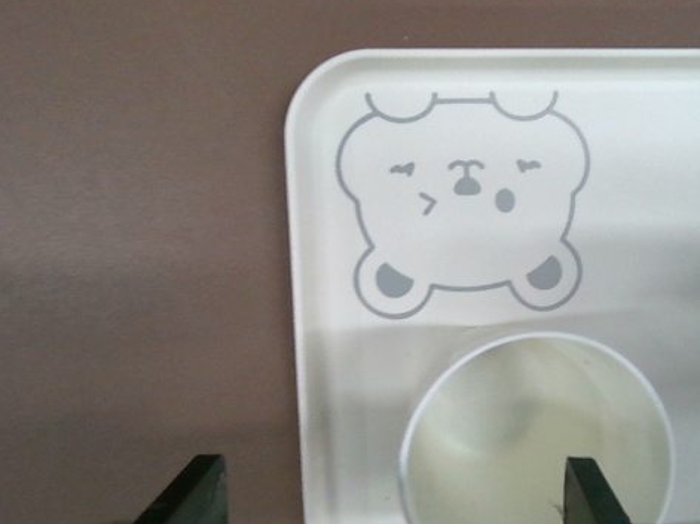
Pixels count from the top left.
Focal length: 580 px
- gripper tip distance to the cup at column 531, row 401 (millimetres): 93
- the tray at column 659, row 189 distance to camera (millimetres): 243
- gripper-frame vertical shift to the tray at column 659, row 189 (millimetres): 89 up
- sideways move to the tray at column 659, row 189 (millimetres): 106 right
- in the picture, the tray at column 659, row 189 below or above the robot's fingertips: above
